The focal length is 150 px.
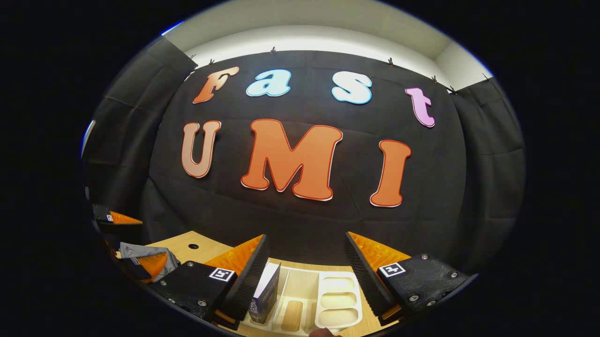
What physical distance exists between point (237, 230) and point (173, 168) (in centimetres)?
53.9

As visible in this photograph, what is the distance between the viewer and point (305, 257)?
0.563m

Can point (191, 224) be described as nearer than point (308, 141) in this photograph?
No

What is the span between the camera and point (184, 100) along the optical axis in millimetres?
618

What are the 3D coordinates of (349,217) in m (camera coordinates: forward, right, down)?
(0.522, 0.185, 0.193)

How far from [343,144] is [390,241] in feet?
1.707

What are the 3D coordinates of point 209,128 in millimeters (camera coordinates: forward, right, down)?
(576, -423, -227)

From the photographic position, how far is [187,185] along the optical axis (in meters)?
0.610

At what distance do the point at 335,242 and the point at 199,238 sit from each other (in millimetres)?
693

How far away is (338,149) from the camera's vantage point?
516 millimetres

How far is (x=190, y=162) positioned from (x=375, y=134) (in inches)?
33.43

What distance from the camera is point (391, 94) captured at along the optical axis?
1.681 ft

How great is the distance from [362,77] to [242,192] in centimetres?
79.6

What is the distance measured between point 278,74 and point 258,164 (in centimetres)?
50.0

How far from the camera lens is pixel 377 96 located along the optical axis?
0.516 meters

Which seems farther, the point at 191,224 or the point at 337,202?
the point at 191,224

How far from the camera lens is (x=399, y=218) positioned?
0.500 m

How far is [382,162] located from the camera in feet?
1.654

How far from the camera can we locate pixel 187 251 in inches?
17.18

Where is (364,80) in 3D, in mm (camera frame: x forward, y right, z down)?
(529, 297, -487)

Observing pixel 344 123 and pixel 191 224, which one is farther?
pixel 191 224
